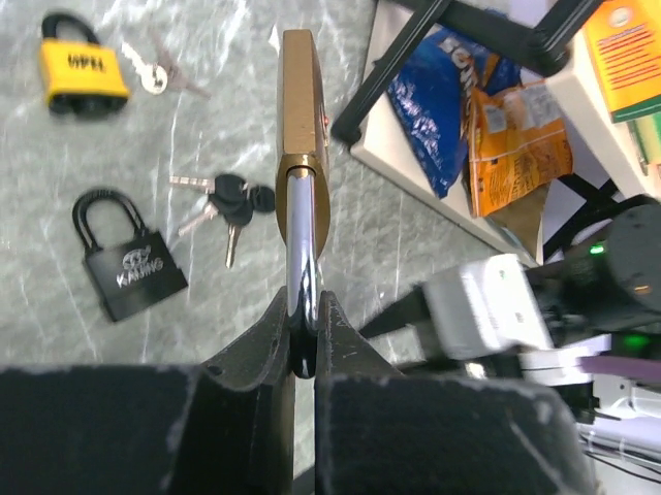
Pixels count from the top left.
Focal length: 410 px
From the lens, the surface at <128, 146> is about 29.9 cm away.
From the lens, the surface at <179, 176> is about 32.3 cm away.
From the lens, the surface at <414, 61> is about 45.7 cm away.
